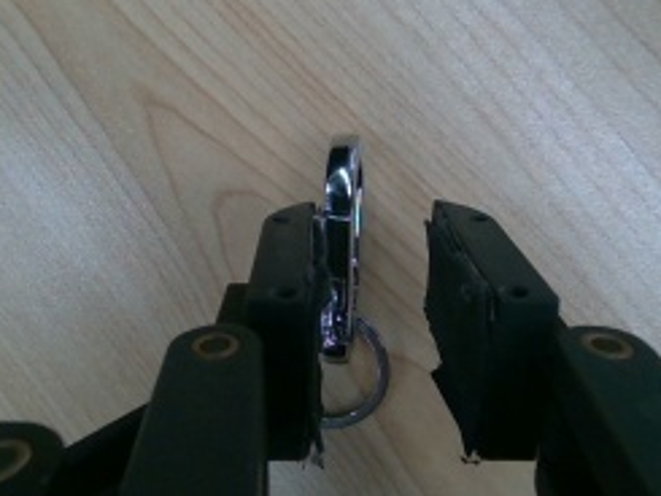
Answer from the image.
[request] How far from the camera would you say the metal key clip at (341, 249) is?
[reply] ~100 millimeters
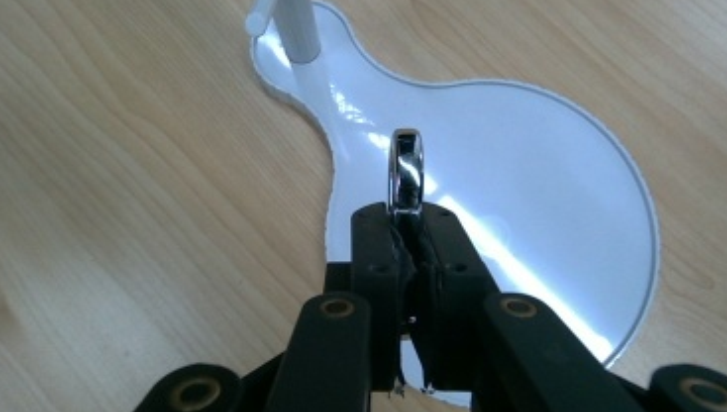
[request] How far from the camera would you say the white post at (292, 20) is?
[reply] ~204 millimeters
